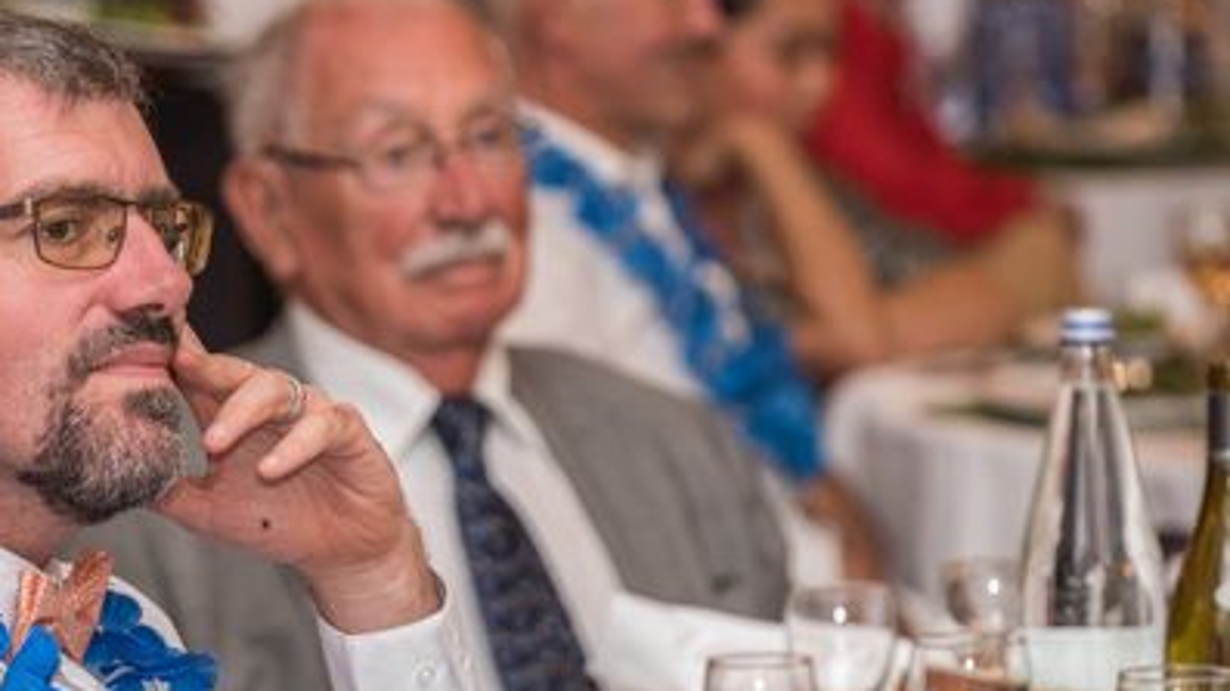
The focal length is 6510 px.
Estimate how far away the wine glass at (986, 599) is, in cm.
544.9
